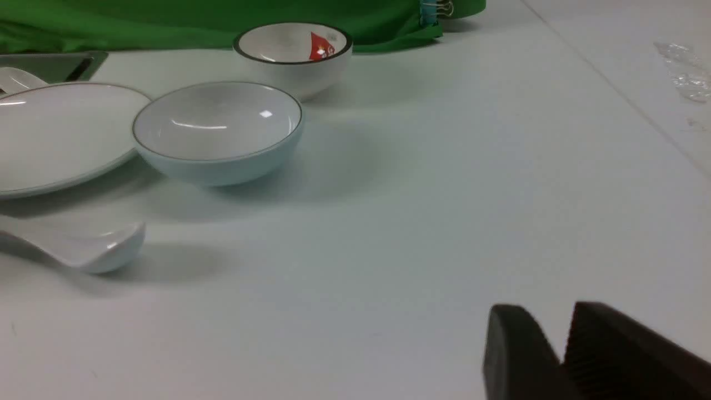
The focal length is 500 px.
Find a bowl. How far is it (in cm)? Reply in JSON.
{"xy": [216, 131], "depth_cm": 45.8}
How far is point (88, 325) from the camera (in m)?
0.291
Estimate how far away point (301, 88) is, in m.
0.467
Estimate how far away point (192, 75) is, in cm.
55.4
